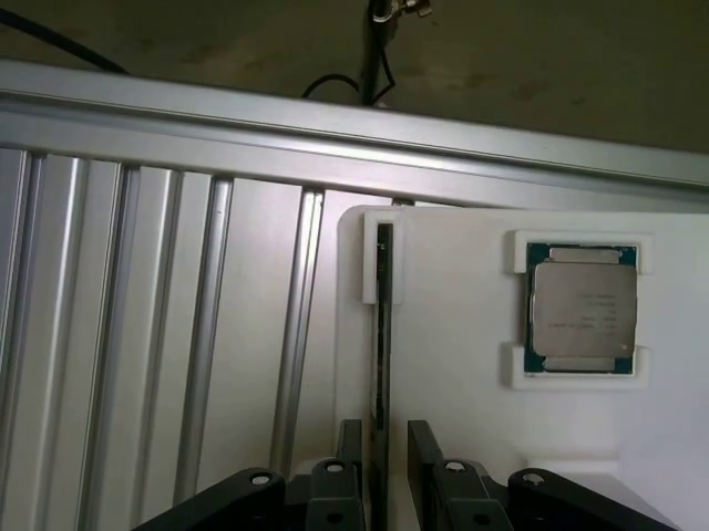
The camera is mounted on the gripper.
Prompt: Find the processor chip and give the pixel.
Response: (581, 310)

Prompt: What's the range from the camera to the ram in millimeters?
Response: Depth: 167 mm.

Prompt: please estimate depth for the surface at (29, 409)
Measure in millimeters.
Response: Looks like 186 mm.

